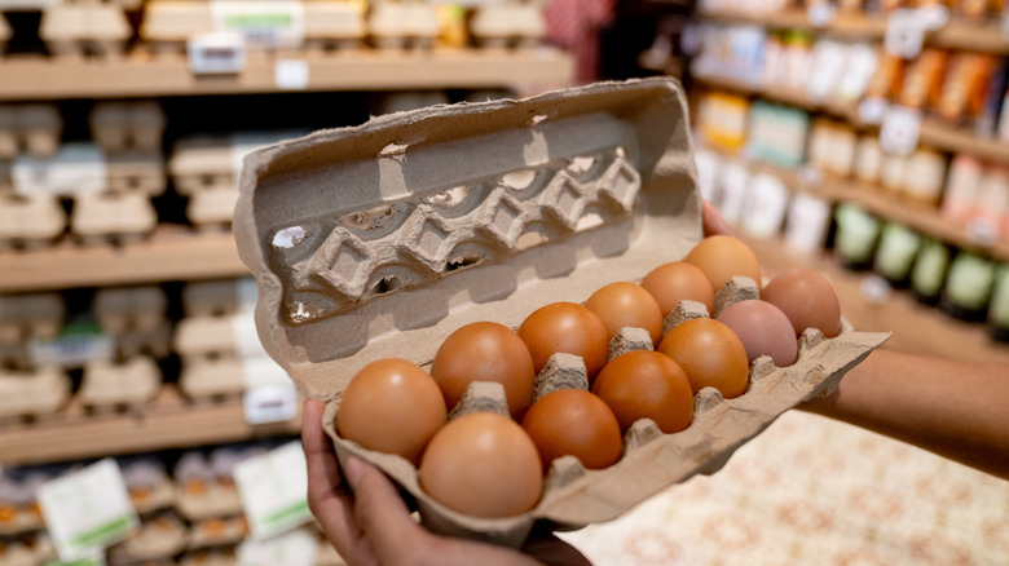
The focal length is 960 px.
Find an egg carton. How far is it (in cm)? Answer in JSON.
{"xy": [493, 259], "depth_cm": 45.8}
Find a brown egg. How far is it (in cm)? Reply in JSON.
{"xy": [483, 467], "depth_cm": 34.4}
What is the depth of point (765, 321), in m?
0.44
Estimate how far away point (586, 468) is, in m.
0.37
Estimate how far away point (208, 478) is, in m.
0.66
